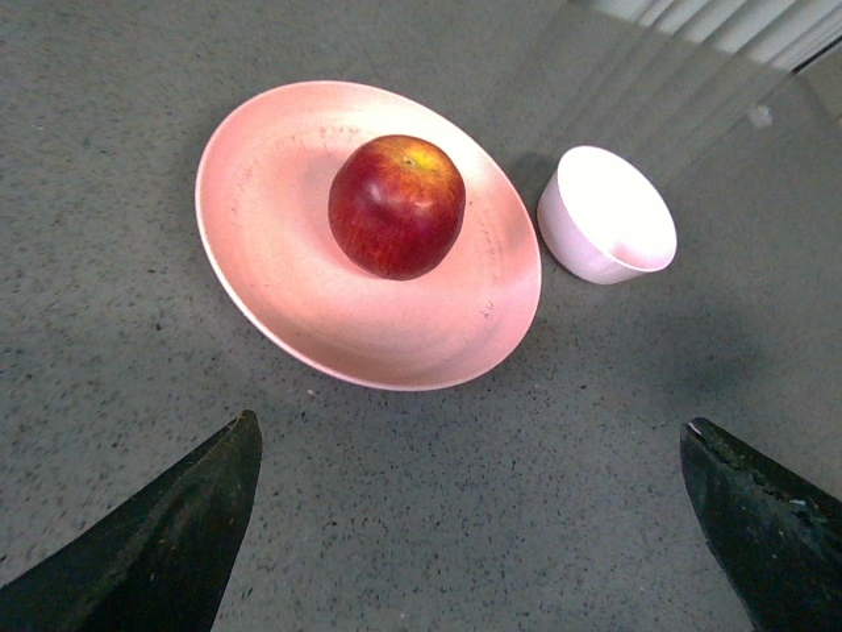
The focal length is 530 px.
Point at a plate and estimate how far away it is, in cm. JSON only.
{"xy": [428, 332], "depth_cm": 32.2}
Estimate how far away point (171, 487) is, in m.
0.08
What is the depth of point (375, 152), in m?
0.28
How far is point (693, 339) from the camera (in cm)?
44.0
